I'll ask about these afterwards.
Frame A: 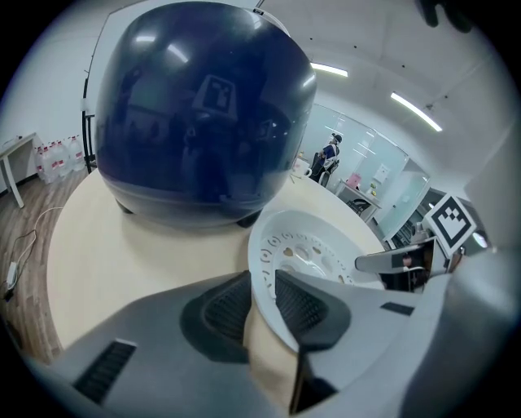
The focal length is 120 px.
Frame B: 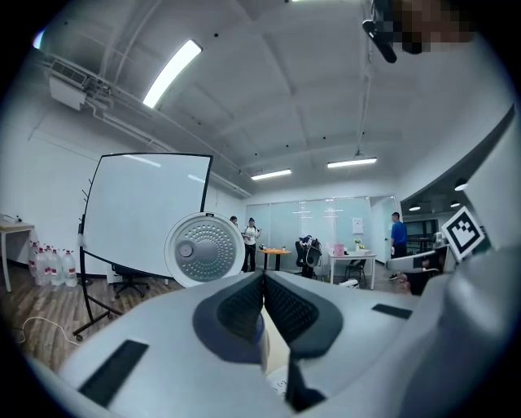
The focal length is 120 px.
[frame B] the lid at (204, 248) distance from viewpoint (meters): 0.38
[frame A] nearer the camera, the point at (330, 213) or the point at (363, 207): point at (330, 213)
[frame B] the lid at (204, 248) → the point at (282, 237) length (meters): 3.74
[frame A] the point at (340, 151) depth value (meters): 2.79
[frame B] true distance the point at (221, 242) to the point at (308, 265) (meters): 2.67
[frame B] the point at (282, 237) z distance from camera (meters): 3.93
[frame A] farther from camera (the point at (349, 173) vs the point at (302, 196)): point at (349, 173)
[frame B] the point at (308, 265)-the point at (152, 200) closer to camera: point at (152, 200)
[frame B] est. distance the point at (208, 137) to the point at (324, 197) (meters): 3.90
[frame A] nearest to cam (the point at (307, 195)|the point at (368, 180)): point at (307, 195)
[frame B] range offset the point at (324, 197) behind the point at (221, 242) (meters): 3.17
